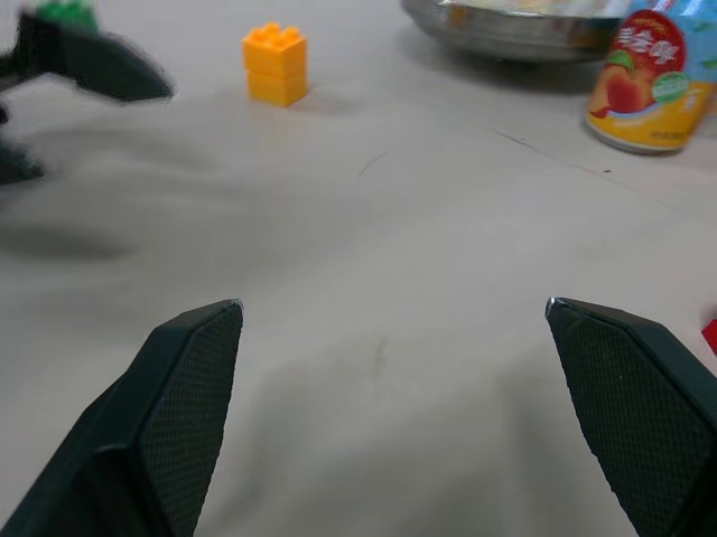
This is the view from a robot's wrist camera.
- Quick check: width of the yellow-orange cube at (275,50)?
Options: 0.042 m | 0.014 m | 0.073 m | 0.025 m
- 0.042 m
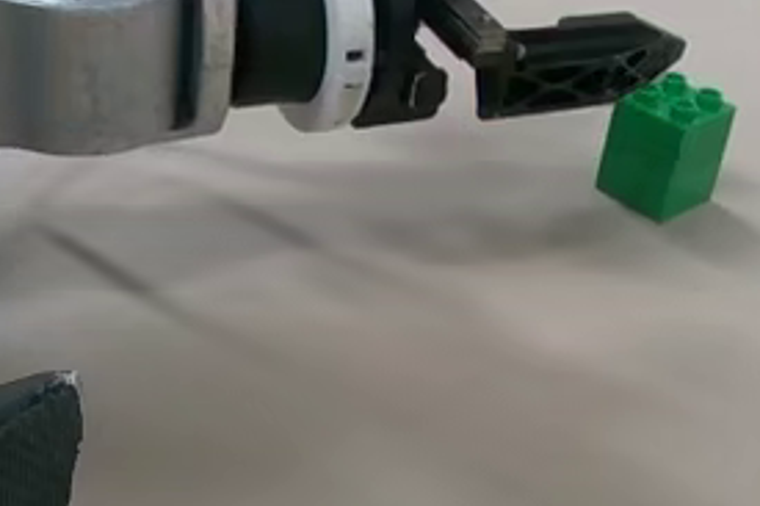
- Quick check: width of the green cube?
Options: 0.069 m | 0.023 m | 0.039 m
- 0.039 m
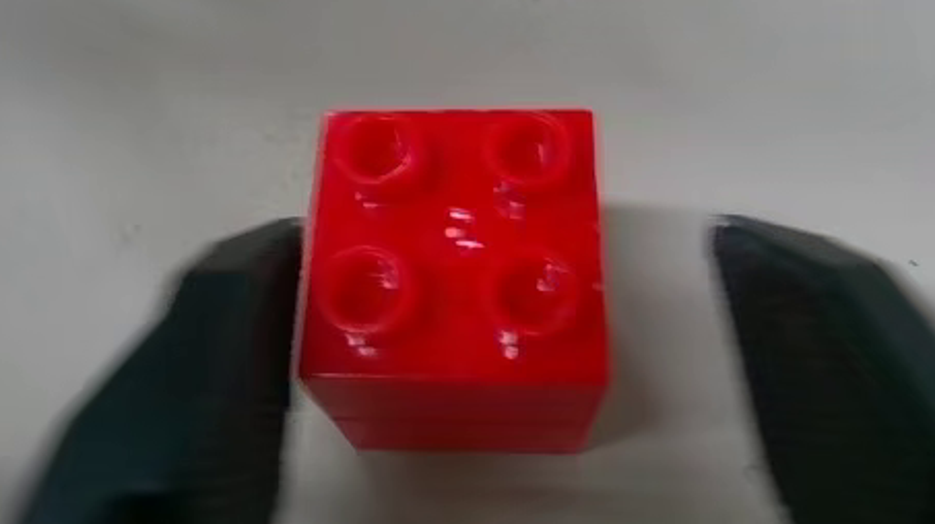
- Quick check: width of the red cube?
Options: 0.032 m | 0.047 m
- 0.032 m
